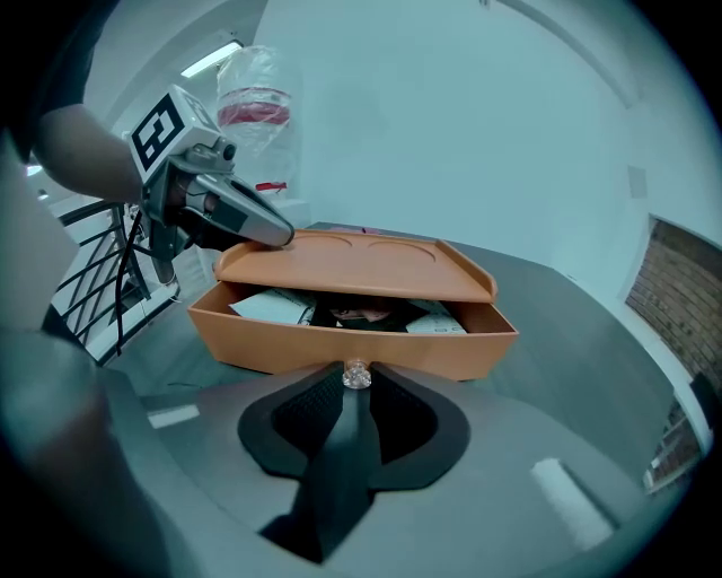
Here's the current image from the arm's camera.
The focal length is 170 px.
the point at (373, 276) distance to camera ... 13.8 cm
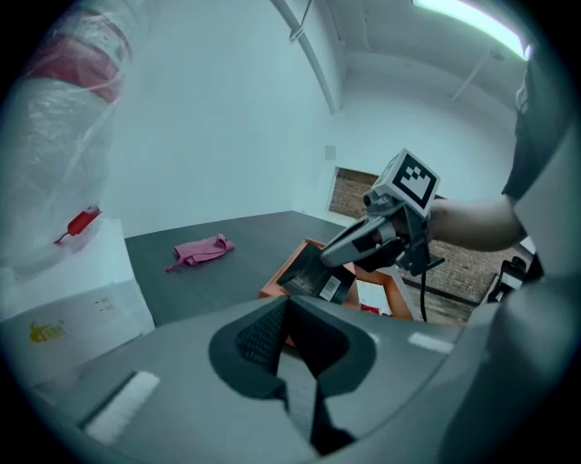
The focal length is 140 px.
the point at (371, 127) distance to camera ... 130.8 cm
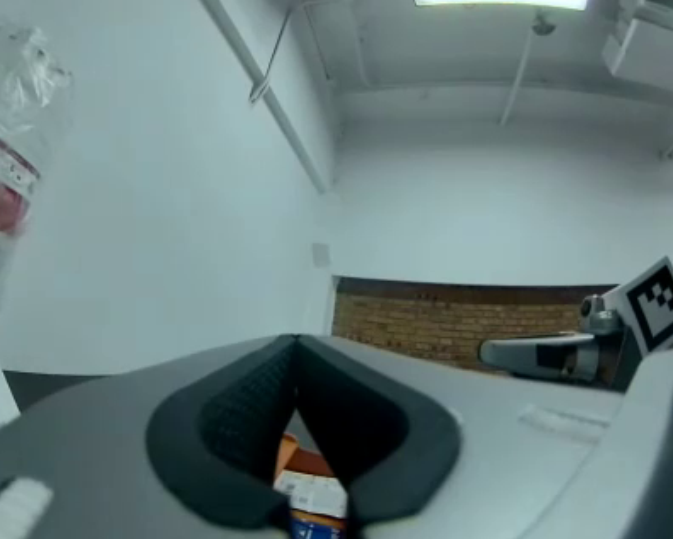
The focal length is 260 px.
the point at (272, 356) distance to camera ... 9.3 cm
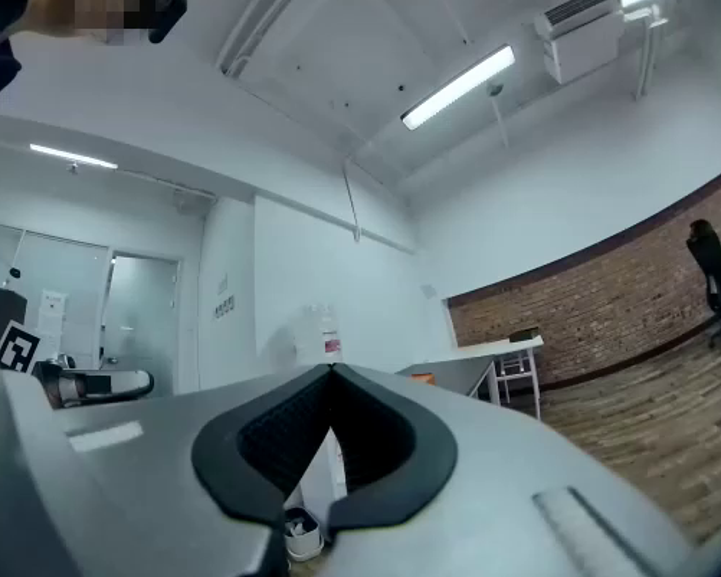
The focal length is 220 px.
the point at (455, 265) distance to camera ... 257.4 cm
